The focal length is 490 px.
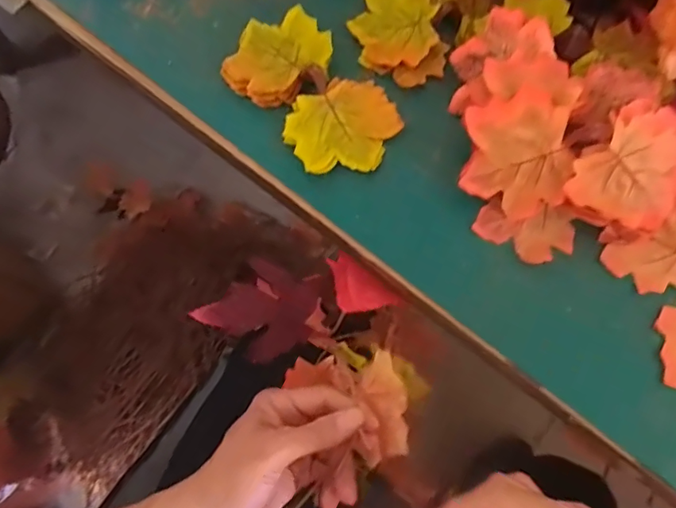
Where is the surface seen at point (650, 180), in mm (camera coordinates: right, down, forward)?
(233, -55, 343)

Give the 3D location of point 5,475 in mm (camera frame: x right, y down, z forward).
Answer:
(-468, 311, 745)

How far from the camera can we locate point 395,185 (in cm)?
40.7

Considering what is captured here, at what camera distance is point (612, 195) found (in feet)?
1.153

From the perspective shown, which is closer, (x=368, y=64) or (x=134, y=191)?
(x=368, y=64)

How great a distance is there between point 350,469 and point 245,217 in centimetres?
81.7

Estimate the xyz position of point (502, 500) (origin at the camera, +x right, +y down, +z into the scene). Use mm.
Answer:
(95, 142, 278)

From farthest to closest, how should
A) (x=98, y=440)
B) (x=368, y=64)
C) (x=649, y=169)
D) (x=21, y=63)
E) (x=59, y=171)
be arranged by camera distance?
(x=59, y=171), (x=21, y=63), (x=98, y=440), (x=368, y=64), (x=649, y=169)

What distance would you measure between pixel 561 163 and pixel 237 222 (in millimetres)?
831

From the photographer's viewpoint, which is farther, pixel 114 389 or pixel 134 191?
pixel 134 191

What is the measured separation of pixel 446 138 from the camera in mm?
418

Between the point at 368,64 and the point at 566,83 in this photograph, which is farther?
the point at 368,64

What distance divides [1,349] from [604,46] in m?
1.145

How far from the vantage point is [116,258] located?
3.427 ft

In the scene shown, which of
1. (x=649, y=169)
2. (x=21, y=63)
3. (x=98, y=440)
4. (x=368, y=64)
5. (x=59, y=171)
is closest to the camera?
(x=649, y=169)

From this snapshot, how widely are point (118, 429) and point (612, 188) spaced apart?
2.754ft

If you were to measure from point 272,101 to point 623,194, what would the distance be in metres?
0.297

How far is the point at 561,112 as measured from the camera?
1.147 feet

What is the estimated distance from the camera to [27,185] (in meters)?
1.152

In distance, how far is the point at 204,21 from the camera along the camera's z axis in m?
0.466

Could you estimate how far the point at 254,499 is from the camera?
32.7 centimetres

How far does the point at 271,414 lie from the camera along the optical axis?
0.355 m

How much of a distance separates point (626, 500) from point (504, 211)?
30.17 inches
